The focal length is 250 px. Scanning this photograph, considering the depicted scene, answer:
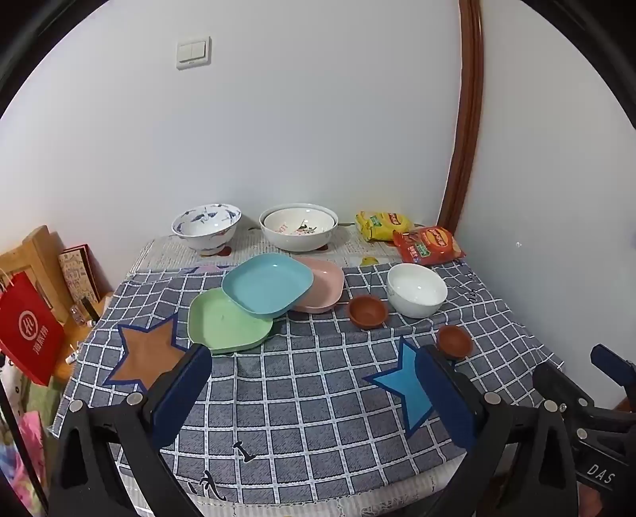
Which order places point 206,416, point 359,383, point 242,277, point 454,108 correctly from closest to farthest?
point 206,416, point 359,383, point 242,277, point 454,108

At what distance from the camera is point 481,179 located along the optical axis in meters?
0.60

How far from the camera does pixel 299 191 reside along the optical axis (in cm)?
66.2

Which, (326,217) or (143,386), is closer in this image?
(143,386)

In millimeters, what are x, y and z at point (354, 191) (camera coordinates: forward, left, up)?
(693, -119, 255)

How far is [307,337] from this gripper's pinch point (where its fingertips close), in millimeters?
246

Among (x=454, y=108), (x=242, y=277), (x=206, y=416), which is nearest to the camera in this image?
(x=206, y=416)

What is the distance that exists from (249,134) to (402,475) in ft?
2.46

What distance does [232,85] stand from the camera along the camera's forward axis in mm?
453

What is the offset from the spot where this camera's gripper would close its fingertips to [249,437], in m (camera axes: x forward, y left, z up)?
(0.121, 0.081, -0.165)

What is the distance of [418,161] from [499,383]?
25.95 inches

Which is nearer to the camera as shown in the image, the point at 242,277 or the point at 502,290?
the point at 242,277

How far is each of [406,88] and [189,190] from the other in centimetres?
69.2

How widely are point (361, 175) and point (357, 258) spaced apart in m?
0.28

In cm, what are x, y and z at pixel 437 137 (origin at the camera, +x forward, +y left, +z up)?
(61.9, -39.3, 44.9)

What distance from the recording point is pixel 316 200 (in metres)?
0.69

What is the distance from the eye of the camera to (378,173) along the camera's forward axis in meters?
0.67

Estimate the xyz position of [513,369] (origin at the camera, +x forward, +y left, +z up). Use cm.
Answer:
(32.0, -37.3, -17.2)

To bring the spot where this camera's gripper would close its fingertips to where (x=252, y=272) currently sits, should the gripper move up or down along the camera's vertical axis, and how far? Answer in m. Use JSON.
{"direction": "up", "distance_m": 0.044}

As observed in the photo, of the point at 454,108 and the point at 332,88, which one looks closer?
the point at 332,88

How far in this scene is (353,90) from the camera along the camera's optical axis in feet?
1.68

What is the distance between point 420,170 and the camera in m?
0.69

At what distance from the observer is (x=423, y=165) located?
67.4 cm

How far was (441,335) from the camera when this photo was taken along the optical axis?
1.227 feet

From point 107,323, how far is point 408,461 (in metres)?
0.55

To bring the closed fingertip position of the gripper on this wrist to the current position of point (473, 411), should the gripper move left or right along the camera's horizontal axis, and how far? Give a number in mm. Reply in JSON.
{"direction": "right", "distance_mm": 53}

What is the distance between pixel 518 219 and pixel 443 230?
9.58 inches
